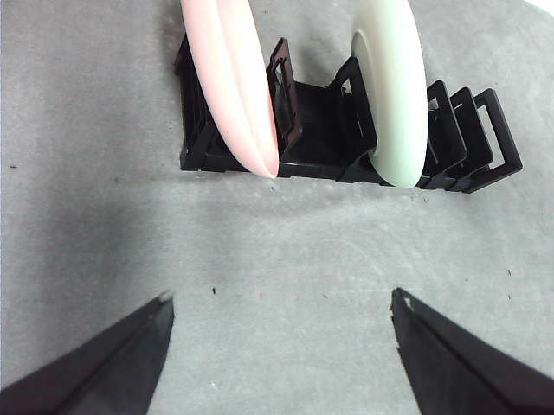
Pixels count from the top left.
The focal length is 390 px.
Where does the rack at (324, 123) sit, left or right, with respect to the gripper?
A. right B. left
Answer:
A. right
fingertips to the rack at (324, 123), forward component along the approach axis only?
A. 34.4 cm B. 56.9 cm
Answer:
A. 34.4 cm
